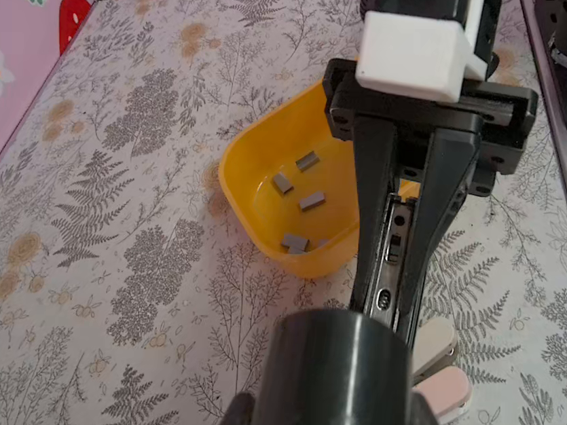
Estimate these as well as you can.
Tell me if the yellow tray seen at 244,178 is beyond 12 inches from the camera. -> Yes
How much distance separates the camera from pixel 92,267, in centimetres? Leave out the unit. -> 53.3
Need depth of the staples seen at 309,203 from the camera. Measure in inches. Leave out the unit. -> 18.8
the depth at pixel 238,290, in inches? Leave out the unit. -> 18.2
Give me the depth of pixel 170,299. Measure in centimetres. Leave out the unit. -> 48.2
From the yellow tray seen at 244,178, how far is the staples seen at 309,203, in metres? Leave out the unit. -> 0.075
